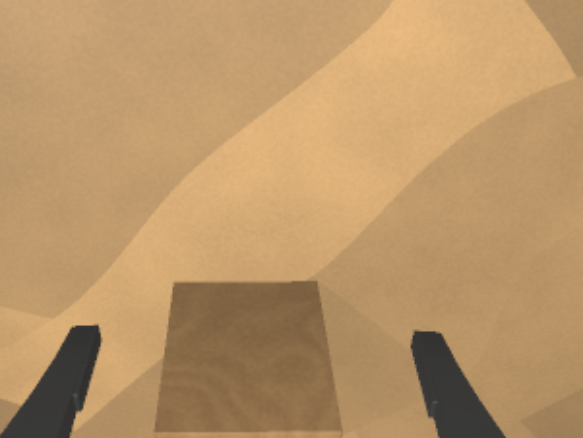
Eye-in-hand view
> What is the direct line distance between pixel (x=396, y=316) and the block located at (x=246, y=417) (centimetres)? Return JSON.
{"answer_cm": 5.4}
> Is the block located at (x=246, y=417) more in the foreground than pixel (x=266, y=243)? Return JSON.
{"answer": true}
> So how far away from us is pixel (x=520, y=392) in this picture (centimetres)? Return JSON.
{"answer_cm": 17.3}
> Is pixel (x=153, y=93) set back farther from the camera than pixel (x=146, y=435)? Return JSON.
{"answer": false}
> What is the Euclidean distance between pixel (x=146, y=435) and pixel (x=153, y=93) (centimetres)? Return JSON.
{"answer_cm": 10.2}
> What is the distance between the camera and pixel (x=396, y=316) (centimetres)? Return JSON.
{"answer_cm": 15.4}
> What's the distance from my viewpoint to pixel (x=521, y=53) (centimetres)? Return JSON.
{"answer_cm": 11.8}
